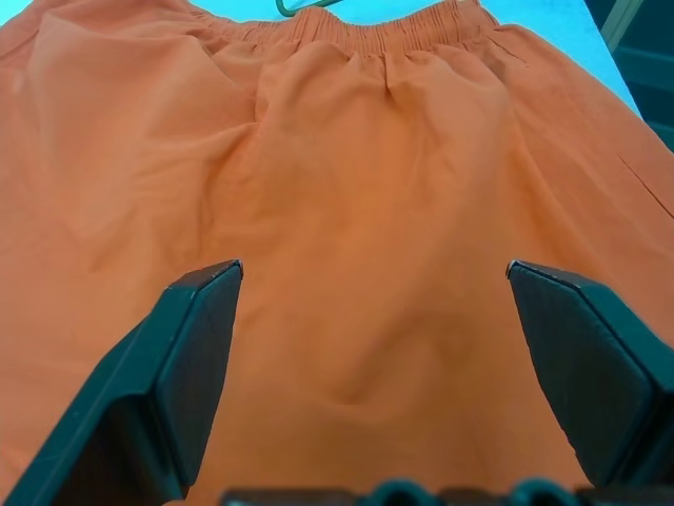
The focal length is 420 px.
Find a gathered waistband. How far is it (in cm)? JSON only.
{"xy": [453, 21], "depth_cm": 25.3}
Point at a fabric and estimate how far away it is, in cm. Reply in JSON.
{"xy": [375, 166], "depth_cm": 19.9}
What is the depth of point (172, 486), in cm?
6.8
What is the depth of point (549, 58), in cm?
23.2
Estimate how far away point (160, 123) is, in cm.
21.0
